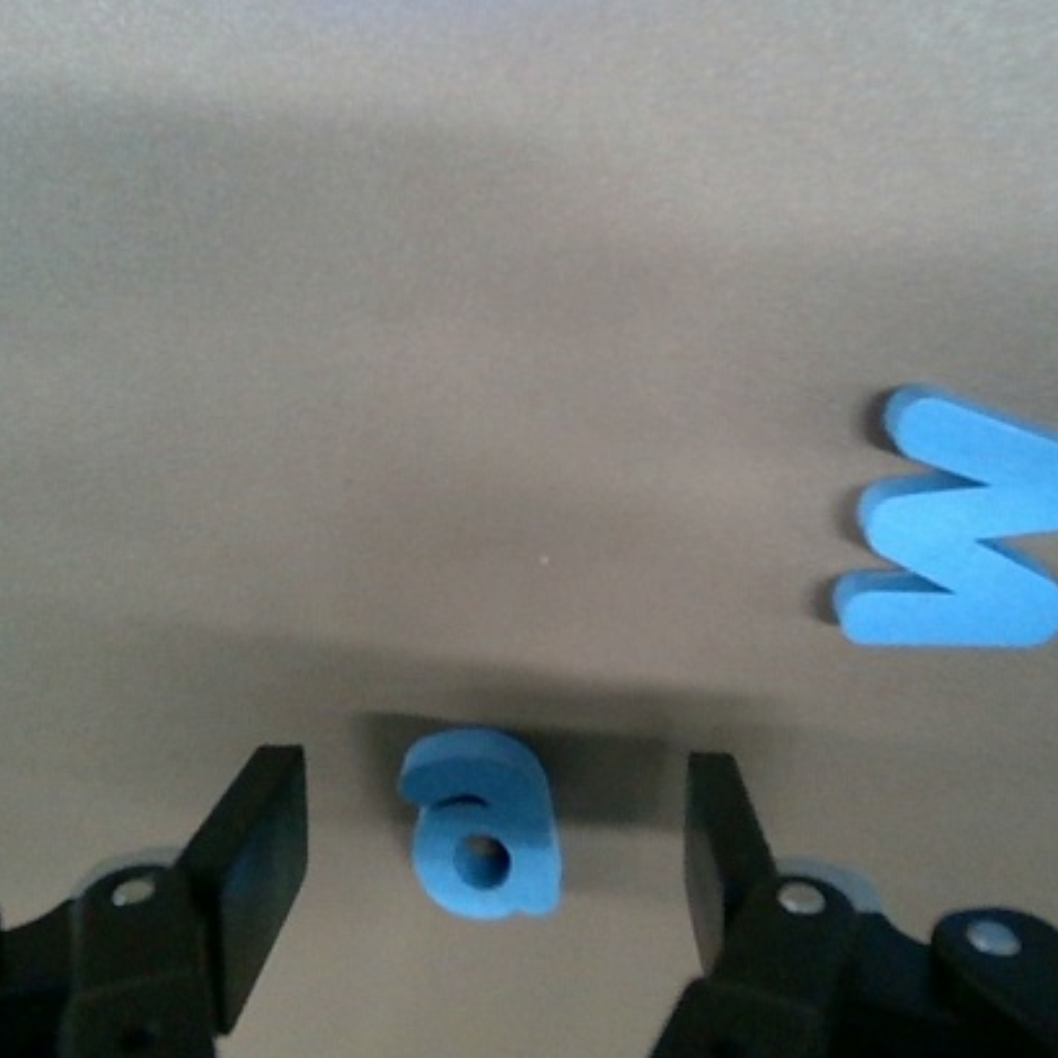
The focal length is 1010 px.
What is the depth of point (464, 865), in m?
0.169
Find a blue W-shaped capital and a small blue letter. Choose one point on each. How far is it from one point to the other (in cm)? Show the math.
Blue W-shaped capital: at (1010, 477), depth ≈ 13.8 cm
Small blue letter: at (487, 839), depth ≈ 17.2 cm
Gap in the image plane ≈ 9.8 cm
Depth gap = 17.2 − 13.8 = 3.4 cm
Distance = √(gap in the image plane² + depth gap²) = √(9.8² + 3.4²) = 10.4 cm
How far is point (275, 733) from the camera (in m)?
0.169
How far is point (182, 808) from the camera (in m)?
0.176
